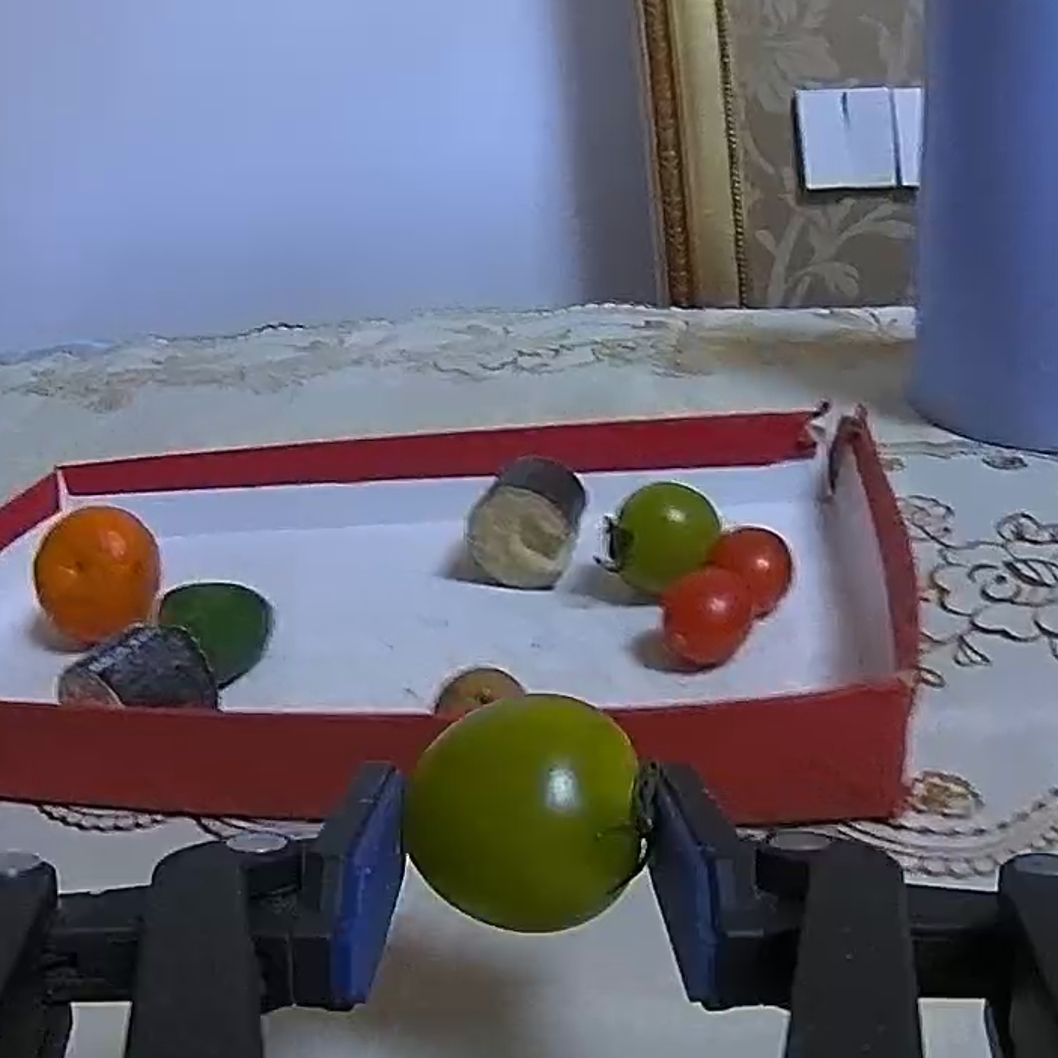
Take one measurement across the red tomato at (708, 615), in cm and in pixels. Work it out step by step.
Real span ≈ 2.8 cm
Edges: (708, 566), (708, 667)
Span in the image = 667 - 566 = 101 px
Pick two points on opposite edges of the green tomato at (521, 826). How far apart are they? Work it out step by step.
Real span ≈ 3.0 cm
Edges: (516, 697), (526, 932)
Span in the image = √((526 - 516)² + (932 - 697)²) = 235 px
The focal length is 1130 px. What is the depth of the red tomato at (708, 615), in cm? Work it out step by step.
Depth = focal length · real span / span in the image = 1130 · 2.8 / 101 = 31.3 cm
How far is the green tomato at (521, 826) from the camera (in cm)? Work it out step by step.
Depth = focal length · real span / span in the image = 1130 · 3.0 / 235 = 14.4 cm
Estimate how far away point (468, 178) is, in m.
1.08
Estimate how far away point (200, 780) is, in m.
0.26
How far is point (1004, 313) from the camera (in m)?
0.44
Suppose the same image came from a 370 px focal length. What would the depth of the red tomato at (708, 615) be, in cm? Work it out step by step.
Depth = focal length · real span / span in the image = 370 · 2.8 / 101 = 10.3 cm
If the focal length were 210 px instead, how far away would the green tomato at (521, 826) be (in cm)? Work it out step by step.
Depth = focal length · real span / span in the image = 210 · 3.0 / 235 = 2.7 cm
